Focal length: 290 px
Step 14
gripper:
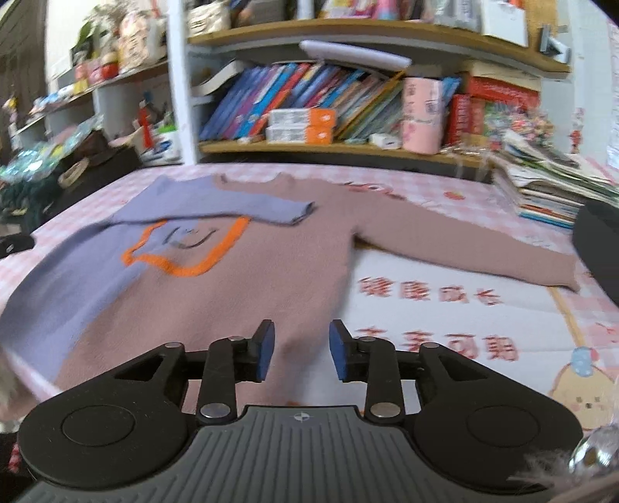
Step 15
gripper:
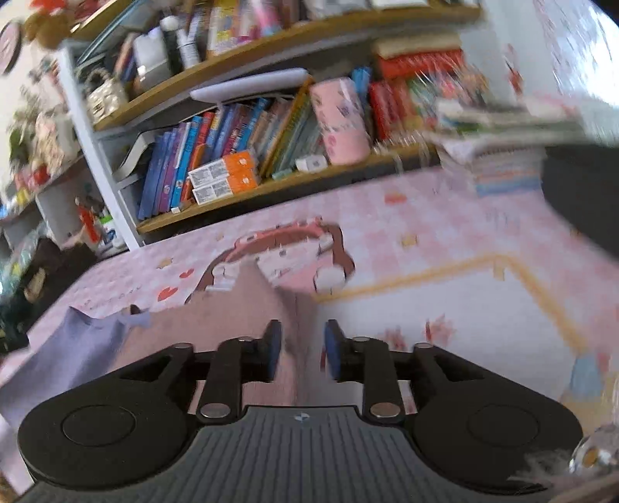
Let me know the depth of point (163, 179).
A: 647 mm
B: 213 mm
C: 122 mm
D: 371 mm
A
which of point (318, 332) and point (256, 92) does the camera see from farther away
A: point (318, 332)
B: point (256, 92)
B
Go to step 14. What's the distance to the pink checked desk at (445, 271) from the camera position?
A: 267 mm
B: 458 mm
A
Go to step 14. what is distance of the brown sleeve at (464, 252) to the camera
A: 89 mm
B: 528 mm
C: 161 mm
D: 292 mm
D
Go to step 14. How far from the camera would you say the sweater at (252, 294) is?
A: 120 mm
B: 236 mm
B
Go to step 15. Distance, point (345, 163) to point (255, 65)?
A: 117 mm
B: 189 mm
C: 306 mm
C
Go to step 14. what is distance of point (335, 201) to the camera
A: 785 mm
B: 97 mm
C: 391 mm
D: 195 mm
C
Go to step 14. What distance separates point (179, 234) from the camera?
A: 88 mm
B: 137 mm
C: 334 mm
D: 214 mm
C
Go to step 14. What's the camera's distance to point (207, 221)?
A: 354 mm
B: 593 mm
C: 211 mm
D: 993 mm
A
